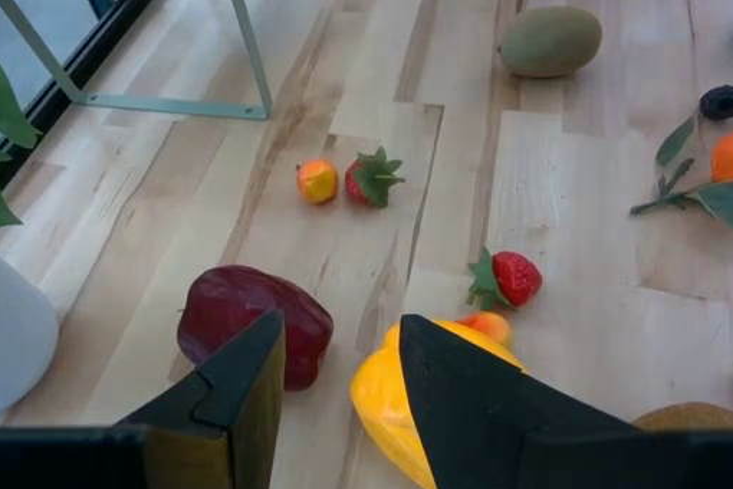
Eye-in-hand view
- Measured horizontally, which is nearer the right border of the photo: the maroon fruit located at (226, 308) or the yellow fruit located at (387, 396)?
- The yellow fruit
- Nudge the yellow fruit located at (387, 396) a little leftward in the picture: are the maroon fruit located at (226, 308) and the yellow fruit located at (387, 396) then further apart or closer together?
- Closer together
